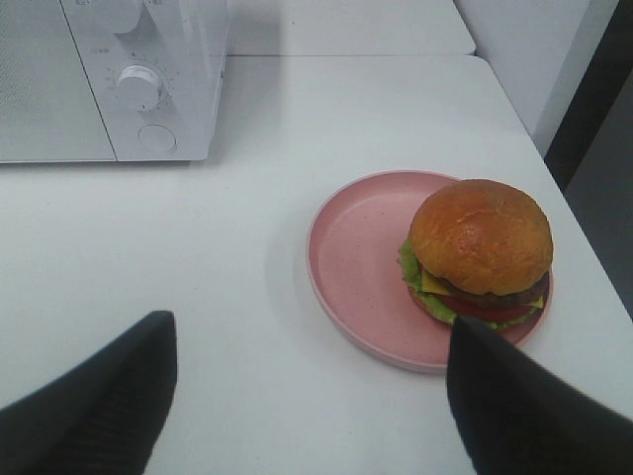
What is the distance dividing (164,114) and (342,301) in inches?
9.67

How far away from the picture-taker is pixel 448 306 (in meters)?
0.375

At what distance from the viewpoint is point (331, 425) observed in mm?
356

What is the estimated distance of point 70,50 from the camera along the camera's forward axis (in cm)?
42.3

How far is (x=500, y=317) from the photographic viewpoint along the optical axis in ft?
1.221

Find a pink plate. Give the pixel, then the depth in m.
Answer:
[354,247], 0.458 m

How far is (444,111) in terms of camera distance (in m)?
0.613

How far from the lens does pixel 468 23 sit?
2.503 ft

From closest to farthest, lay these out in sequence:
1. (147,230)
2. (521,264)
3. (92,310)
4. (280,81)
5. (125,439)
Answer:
1. (125,439)
2. (521,264)
3. (92,310)
4. (147,230)
5. (280,81)

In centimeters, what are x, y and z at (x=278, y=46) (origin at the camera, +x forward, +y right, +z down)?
(71.3, -5.6, -24.9)

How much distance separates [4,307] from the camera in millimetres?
417

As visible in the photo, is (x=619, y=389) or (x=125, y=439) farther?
(x=619, y=389)

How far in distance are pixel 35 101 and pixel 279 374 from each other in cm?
33.3

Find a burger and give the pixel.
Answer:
(480, 247)

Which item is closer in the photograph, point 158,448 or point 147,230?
point 158,448

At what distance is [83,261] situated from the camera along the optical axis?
1.477 ft

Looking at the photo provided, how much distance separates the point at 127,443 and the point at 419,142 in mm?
522

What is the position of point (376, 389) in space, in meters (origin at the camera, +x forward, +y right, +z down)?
(0.374, 0.045, 0.128)

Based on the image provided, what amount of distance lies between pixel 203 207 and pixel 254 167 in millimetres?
76
